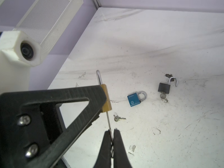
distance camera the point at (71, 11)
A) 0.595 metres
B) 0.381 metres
B) 0.381 metres
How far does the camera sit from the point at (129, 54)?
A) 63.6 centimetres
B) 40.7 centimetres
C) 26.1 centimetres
B) 40.7 centimetres
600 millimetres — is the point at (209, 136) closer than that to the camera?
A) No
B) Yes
B) Yes
